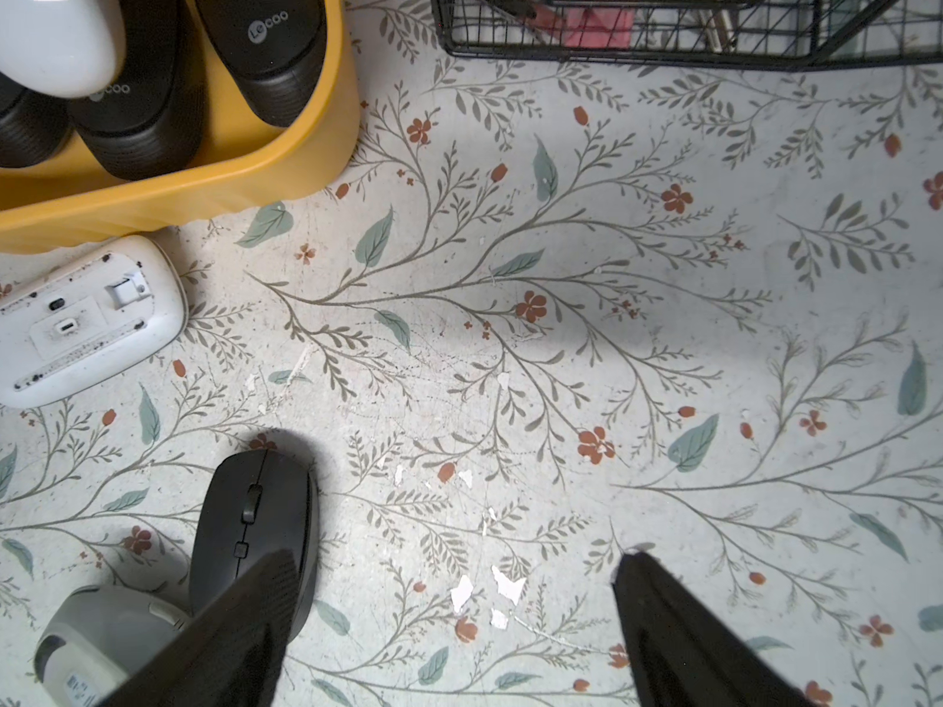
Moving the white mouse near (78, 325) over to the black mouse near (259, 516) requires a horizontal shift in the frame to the right.
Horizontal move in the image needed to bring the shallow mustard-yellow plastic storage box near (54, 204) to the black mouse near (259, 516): right.
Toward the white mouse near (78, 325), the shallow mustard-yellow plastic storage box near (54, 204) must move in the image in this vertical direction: down.
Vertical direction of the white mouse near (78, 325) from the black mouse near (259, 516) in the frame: up
